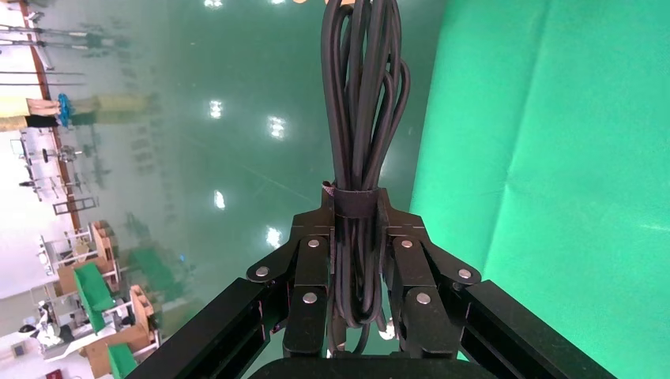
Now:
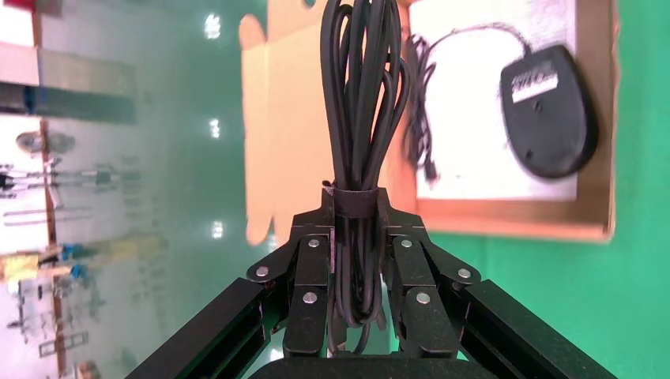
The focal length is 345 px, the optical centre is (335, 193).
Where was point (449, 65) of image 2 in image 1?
out of view
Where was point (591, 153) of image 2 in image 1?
out of view
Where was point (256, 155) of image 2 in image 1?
out of view
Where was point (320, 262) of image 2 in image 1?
on the gripper
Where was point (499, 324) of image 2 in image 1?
on the gripper
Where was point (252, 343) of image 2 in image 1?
on the gripper
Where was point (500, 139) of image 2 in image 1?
out of view
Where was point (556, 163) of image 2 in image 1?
out of view
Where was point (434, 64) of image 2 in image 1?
out of view
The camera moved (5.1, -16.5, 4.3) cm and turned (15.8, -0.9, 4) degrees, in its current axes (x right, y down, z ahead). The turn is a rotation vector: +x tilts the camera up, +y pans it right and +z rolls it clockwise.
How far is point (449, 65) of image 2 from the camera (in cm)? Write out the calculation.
Same point in image 1: out of view, so can't triangulate
Depth ~ 32.4 cm
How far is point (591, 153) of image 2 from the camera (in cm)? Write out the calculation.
Same point in image 1: out of view, so can't triangulate
Depth ~ 25.6 cm
